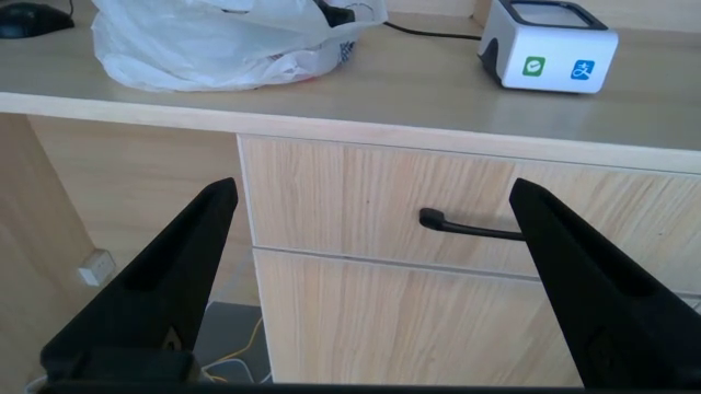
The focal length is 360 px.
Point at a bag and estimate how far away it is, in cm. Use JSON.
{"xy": [188, 45], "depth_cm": 27.7}
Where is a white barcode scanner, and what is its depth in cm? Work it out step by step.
Location: (549, 45)
Edges: (480, 40), (615, 50)
Size in the image = sqrt((615 - 480)^2 + (50 - 40)^2) = 135 px
Actual size ≈ 12.9 cm
Distance = focal length * actual size / size in the image = 360 * 12.9 / 135 = 34.4 cm
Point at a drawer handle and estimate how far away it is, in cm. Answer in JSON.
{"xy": [432, 218], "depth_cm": 32.2}
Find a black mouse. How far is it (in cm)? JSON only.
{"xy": [30, 20], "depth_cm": 42.2}
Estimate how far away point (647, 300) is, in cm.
7.7
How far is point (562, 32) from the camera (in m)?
0.31
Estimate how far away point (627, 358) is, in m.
0.07
